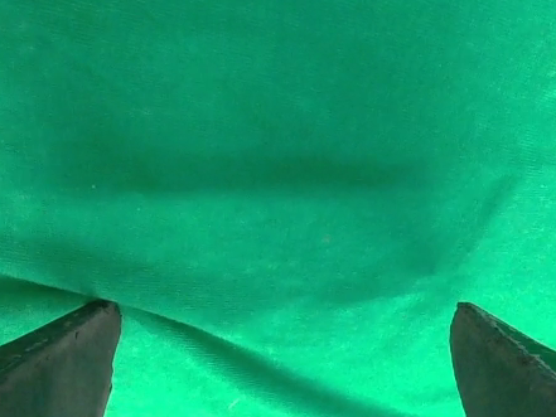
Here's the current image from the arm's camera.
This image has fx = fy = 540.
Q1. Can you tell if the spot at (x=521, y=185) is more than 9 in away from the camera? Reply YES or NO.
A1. NO

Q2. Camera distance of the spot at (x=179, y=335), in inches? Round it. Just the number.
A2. 6

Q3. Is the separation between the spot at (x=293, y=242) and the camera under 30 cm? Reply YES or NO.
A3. YES

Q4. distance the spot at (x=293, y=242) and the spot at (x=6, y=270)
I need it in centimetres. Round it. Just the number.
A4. 7

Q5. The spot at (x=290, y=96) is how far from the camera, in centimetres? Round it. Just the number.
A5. 11

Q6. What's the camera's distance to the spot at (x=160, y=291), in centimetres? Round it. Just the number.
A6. 14

